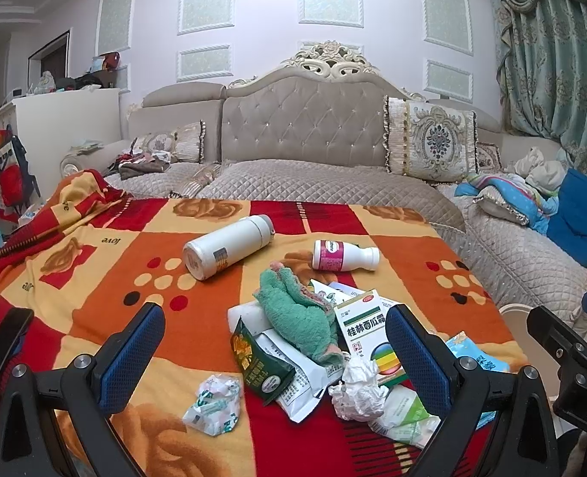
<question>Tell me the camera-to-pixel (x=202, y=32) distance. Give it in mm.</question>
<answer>1540 millimetres</answer>
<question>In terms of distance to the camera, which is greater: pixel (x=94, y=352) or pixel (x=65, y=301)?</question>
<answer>pixel (x=65, y=301)</answer>
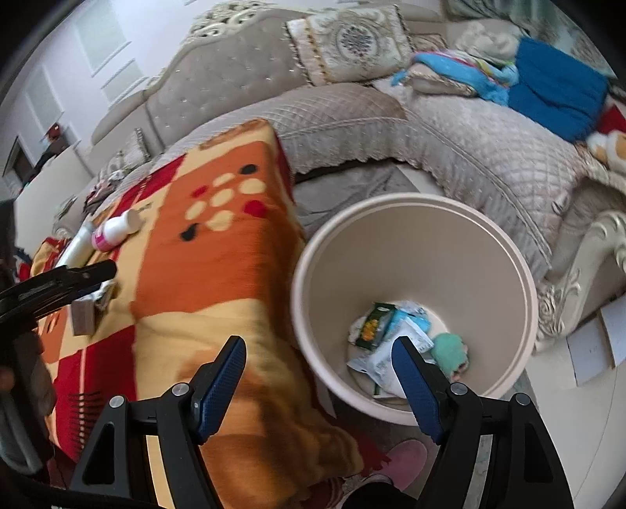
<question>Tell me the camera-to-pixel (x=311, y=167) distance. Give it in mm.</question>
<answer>1046 millimetres</answer>
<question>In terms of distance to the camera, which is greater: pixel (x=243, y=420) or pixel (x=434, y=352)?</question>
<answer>pixel (x=434, y=352)</answer>
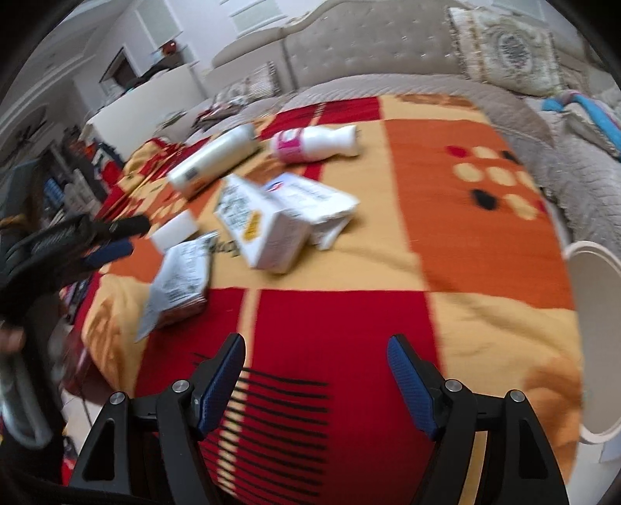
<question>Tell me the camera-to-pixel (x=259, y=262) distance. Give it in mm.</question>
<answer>173 millimetres</answer>
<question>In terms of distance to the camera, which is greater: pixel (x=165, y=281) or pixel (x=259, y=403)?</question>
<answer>pixel (x=165, y=281)</answer>
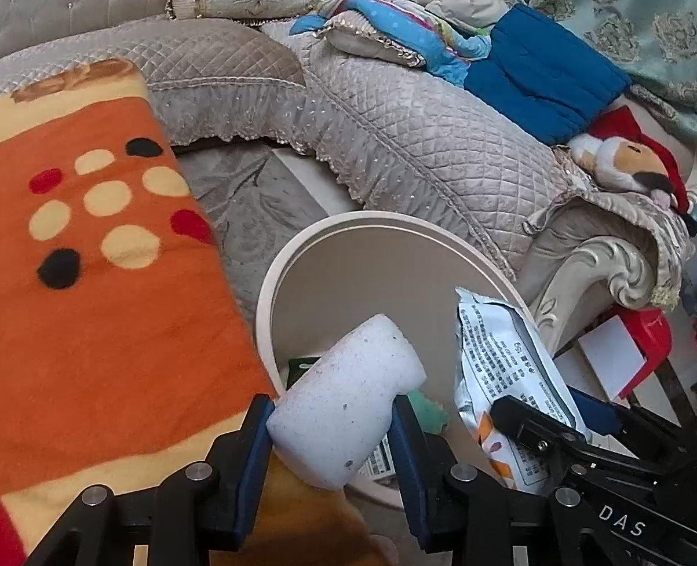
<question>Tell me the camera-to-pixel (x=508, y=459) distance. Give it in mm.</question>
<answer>147 millimetres</answer>
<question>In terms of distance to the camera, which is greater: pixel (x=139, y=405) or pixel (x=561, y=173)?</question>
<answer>pixel (x=561, y=173)</answer>
